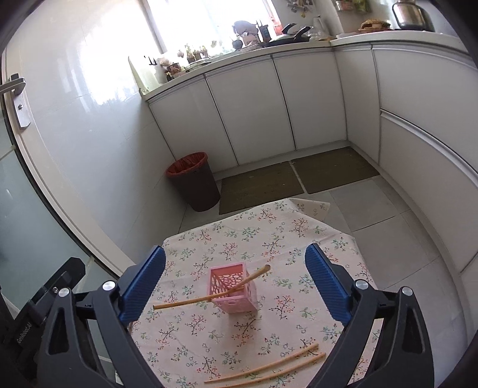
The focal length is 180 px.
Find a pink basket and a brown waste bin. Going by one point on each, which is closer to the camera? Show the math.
Pink basket: at (224, 276), depth ≈ 35.7 cm
Brown waste bin: at (190, 174), depth ≈ 95.2 cm
Compare the depths: 35.7 < 95.2
Answer: pink basket
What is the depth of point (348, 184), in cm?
88.0
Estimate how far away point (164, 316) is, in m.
0.38
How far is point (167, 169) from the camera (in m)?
1.05
